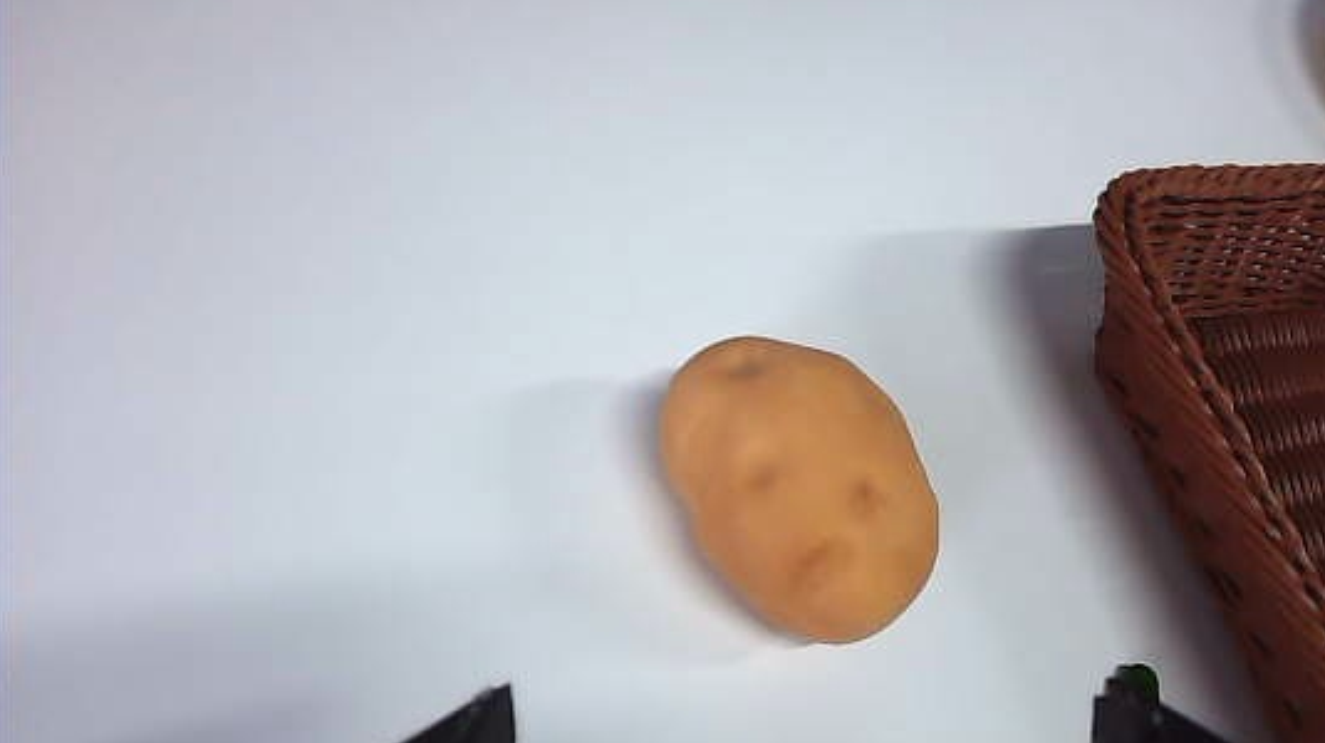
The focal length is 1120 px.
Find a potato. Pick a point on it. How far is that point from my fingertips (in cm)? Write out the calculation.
Where the fingertips would meet: pixel (805, 721), depth ≈ 13.3 cm
Potato: pixel (801, 491), depth ≈ 29.1 cm
Ahead = object depth - fingertip depth = 29.1 - 13.3 = 15.8 cm
Right of the fingertips ≈ -0.1 cm
Down from the fingertips ≈ -2.8 cm
Total distance = sqrt(ahead^2 + right^2 + down^2) = sqrt(15.8^2 + (-0.1)^2 + (-2.8)^2) = 16.0 cm
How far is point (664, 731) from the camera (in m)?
0.310
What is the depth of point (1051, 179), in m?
0.483
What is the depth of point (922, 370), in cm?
40.6
